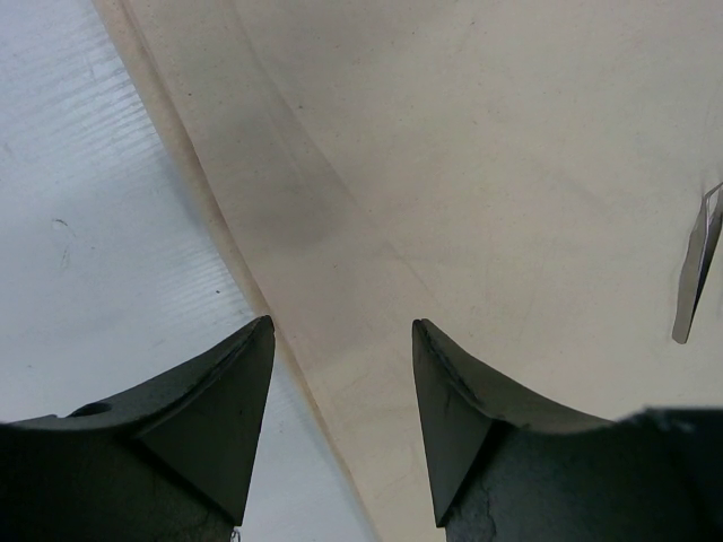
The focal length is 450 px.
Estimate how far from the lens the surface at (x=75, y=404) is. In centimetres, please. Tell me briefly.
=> Maybe 22 cm.
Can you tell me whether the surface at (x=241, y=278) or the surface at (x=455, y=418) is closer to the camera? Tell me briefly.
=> The surface at (x=455, y=418) is nearer the lens.
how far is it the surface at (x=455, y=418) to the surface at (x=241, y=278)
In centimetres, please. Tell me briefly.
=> The distance is about 15 cm.
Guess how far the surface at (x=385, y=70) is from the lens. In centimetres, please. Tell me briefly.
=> Somewhere near 18 cm.
